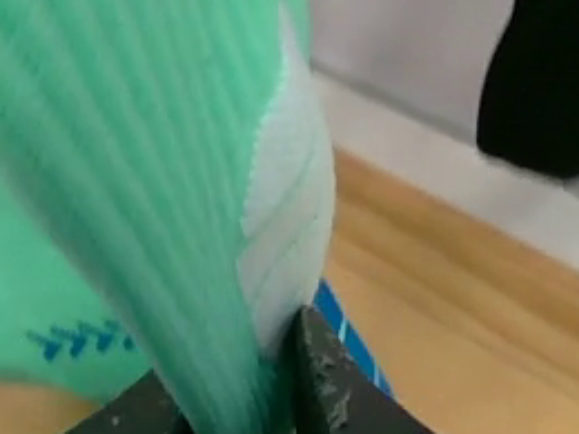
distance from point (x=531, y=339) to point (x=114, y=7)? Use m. 0.285 metres.
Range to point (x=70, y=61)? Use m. 0.086 metres.
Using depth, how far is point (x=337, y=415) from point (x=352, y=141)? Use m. 0.380 metres.
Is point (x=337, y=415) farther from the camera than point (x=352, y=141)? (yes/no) No.
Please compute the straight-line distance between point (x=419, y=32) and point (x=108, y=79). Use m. 0.430 metres.
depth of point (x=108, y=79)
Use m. 0.091 metres.
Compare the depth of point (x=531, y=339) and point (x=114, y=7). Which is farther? Point (x=531, y=339).
